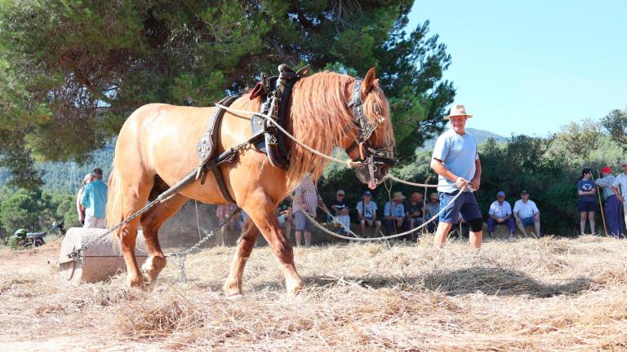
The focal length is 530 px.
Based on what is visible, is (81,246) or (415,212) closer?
(81,246)

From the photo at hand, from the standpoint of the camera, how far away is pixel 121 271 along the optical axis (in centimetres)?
599

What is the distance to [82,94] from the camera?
38.0 ft

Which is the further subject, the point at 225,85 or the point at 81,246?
the point at 225,85

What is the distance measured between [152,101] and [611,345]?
9.07 meters

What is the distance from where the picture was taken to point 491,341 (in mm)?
2711

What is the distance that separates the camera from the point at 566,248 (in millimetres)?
6758

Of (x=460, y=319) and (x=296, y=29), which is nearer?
(x=460, y=319)

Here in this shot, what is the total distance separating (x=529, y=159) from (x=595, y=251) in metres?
9.81

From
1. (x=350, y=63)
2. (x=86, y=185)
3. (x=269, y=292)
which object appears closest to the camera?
(x=269, y=292)

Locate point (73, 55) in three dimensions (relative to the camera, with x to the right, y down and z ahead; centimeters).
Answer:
(-488, -245, 1070)

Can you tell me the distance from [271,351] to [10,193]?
7500 cm

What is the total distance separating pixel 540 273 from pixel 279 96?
294 centimetres

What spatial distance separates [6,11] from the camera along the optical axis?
8945mm

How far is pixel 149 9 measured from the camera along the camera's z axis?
10.8 meters

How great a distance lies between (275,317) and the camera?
3230 mm

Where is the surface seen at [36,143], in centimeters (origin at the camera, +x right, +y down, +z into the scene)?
(-594, -71, 1126)

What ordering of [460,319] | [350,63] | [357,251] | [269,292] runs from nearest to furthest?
1. [460,319]
2. [269,292]
3. [357,251]
4. [350,63]

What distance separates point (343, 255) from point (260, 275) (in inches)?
55.6

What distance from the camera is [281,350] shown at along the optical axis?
278 cm

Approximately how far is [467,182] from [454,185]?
0.29 m

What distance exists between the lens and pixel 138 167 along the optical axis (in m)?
5.16

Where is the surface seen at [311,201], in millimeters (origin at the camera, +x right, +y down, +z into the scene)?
(-39, 492, 10062)
